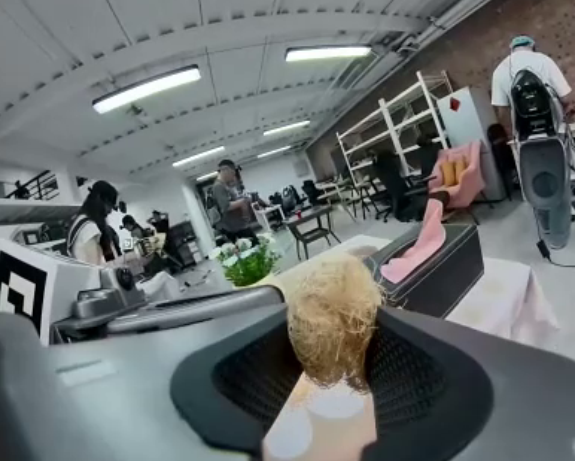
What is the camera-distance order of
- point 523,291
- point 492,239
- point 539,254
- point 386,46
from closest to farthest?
point 523,291
point 539,254
point 492,239
point 386,46

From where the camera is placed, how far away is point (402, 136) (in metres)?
3.698

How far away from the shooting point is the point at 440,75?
93.14 inches

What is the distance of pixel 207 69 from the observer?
2507 millimetres

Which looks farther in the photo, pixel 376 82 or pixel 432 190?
pixel 376 82

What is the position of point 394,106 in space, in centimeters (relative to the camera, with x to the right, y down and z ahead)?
(183.0, -218.9, 327.7)

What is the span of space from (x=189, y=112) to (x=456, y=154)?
4232mm

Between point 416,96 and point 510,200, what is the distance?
2.285m

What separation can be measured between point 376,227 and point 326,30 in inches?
117.78

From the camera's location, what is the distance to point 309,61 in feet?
9.837

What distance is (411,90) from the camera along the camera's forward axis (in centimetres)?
252.8

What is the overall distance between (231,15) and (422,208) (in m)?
2.732

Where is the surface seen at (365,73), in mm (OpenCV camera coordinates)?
(1329, -2852, 3304)

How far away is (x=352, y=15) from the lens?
6.334ft

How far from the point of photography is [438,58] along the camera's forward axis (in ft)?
7.583

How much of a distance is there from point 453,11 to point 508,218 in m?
2.652

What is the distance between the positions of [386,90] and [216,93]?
10.676ft

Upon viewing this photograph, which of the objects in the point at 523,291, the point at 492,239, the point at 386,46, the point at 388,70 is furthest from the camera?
the point at 388,70

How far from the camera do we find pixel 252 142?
5.277 metres

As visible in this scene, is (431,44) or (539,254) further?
(431,44)

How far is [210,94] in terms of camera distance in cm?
322.1

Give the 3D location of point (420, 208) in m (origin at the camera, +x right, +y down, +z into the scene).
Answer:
(1.260, -0.190, 1.879)

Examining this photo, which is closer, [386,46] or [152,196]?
[386,46]
